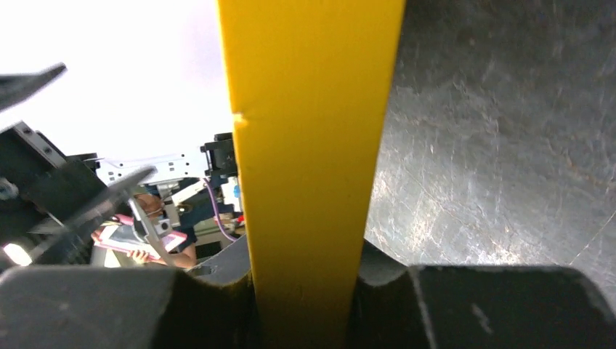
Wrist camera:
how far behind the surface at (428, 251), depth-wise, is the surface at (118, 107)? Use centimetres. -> Roughly 56.0 centimeters
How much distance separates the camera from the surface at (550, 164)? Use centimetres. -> Roughly 14.9 centimeters
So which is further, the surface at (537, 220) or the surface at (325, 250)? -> The surface at (537, 220)
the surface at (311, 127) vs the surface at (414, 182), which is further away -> The surface at (414, 182)
